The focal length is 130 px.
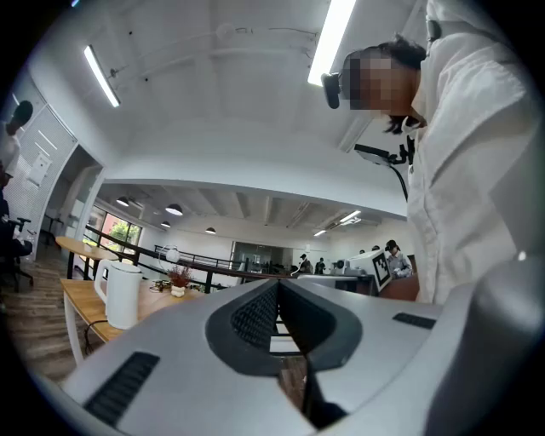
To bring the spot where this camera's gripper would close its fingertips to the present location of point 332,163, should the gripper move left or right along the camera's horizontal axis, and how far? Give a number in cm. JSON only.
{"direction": "right", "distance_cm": 106.0}

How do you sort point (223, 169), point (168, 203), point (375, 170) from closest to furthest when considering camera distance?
point (223, 169) → point (375, 170) → point (168, 203)

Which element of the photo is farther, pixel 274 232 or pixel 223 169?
pixel 274 232

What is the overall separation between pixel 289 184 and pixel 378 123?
87.08 inches

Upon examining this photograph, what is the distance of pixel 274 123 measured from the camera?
223.2 centimetres

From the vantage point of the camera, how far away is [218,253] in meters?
6.24

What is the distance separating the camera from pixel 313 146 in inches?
86.90

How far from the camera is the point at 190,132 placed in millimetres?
2112

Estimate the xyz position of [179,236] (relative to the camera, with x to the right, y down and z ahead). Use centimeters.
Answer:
(-520.6, 107.0, 615.3)

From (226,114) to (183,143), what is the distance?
102.6cm

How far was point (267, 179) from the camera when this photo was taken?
186.9 centimetres

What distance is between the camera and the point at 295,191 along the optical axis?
184.4 cm

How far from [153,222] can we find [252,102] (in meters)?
7.79

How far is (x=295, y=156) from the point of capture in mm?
2078

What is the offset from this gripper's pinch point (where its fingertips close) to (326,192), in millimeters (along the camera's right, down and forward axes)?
(816, -442, 1789)

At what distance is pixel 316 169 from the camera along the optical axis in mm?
2027

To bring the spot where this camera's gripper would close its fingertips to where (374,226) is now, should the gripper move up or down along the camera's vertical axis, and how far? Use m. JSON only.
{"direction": "down", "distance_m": 0.295}

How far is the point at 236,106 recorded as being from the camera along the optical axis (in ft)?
6.44

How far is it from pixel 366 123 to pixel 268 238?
18.706 ft

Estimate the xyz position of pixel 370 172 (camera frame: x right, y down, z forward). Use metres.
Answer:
(1.989, -0.913, 2.191)

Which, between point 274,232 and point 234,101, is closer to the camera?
point 234,101

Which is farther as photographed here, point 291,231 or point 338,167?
point 291,231

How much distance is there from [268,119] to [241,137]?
66.7 centimetres

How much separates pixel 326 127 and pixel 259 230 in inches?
205.92

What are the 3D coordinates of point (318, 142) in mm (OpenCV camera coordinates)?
(897, -1474, 2264)

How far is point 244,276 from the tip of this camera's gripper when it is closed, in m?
1.60

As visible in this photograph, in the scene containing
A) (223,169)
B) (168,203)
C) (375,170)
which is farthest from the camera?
(168,203)
